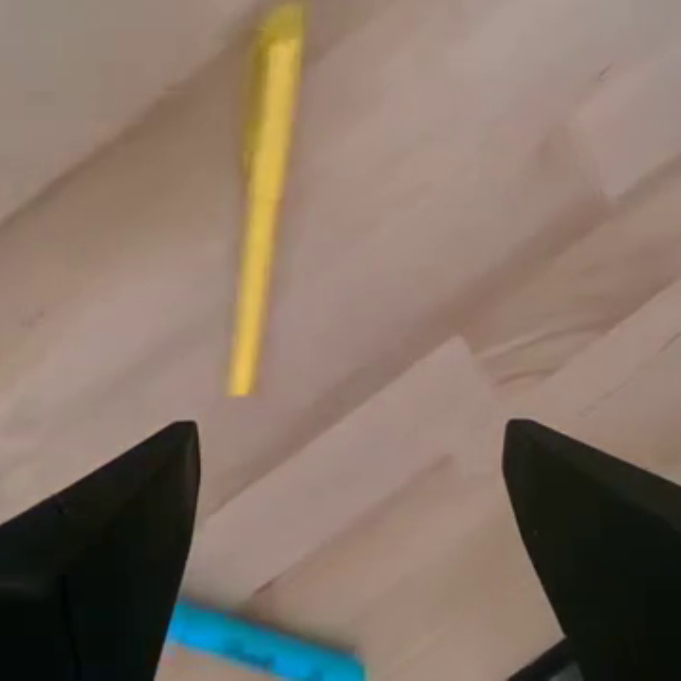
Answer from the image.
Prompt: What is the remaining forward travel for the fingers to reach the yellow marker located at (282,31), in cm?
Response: 12.7cm

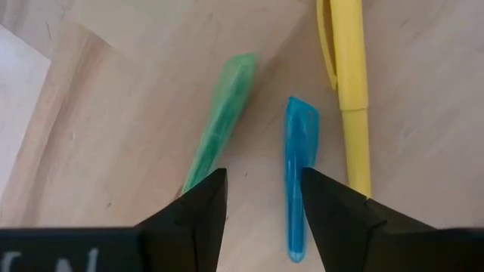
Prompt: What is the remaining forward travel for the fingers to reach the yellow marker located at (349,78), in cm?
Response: 0.7cm

